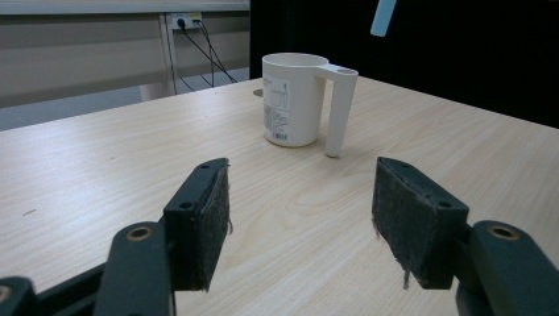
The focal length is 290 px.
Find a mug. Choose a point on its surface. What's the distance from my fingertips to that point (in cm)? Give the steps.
Where the fingertips would meet: at (304, 177), depth ~ 11.4 cm
Mug: at (290, 99), depth ~ 31.1 cm
Ahead = object depth - fingertip depth = 31.1 - 11.4 = 19.7 cm
Right of the fingertips ~ 0.2 cm
Down from the fingertips ~ -7.2 cm
Straight-line distance = sqrt(ahead**2 + right**2 + down**2) = sqrt(19.7**2 + 0.2**2 + (-7.2)**2) = 21.0 cm
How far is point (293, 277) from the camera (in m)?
0.194
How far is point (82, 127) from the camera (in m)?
0.374
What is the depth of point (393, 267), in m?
0.204
